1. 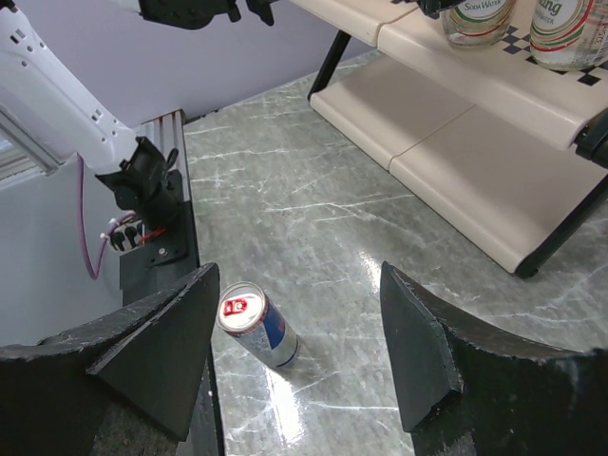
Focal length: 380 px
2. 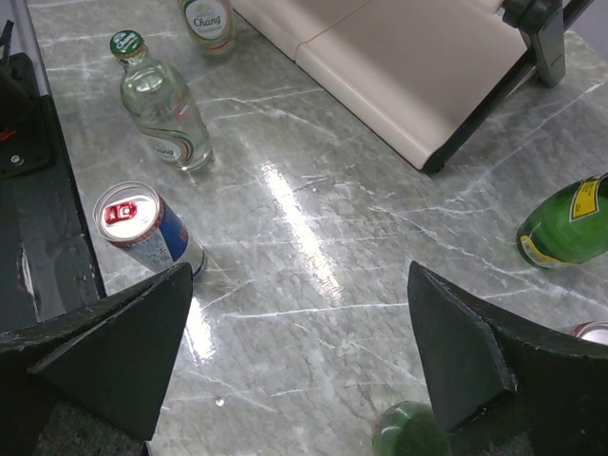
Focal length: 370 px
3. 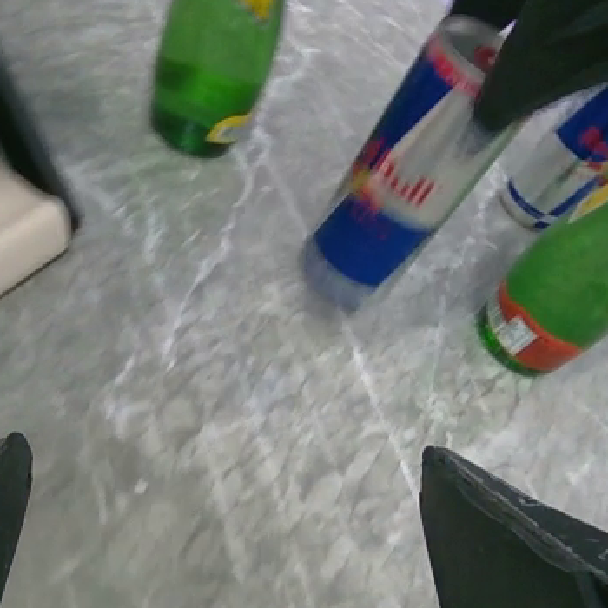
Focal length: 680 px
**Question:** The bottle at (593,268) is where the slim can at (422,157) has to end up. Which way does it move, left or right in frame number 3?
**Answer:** Right

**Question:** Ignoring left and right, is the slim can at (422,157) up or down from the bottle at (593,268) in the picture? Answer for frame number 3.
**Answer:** Up

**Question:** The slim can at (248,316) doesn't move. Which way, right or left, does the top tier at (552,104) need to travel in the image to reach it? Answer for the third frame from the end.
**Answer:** Left

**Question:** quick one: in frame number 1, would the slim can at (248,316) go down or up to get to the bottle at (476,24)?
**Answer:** Up

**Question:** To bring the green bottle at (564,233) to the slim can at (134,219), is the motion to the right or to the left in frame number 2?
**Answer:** Left

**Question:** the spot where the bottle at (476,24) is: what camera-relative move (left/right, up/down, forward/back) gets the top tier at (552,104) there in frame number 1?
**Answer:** 41 millimetres left, then 85 millimetres up, then 40 millimetres forward

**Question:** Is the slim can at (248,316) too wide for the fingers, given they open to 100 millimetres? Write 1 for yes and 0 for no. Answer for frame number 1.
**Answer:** 0

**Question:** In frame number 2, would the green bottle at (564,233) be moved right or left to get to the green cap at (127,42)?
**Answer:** Left

